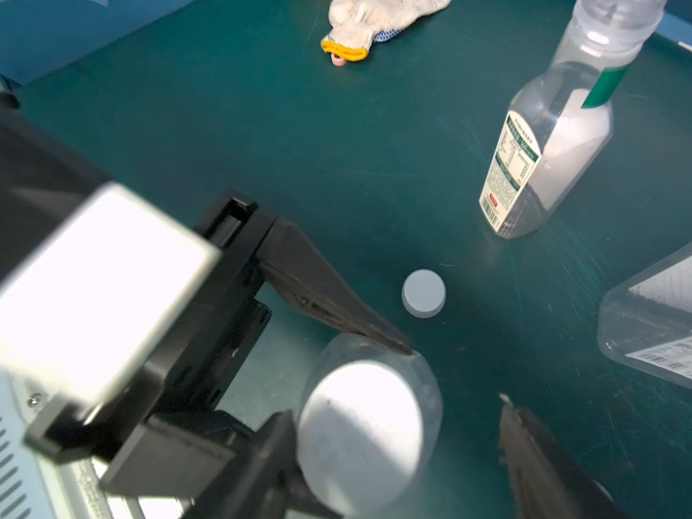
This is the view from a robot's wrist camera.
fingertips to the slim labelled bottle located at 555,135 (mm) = 203
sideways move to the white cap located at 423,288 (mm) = 26 to the right
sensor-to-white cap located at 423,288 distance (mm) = 301
